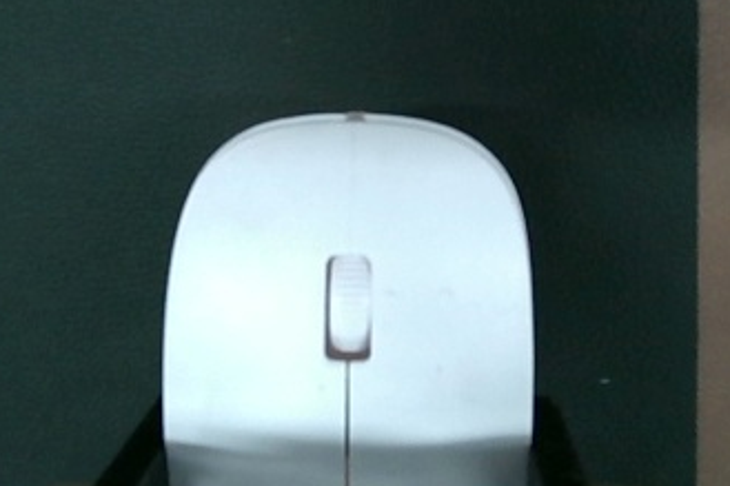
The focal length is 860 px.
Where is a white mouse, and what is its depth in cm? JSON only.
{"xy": [349, 387], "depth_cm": 12.9}
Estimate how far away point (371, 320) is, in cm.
12.8
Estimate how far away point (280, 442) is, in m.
0.129
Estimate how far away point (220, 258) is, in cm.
12.9
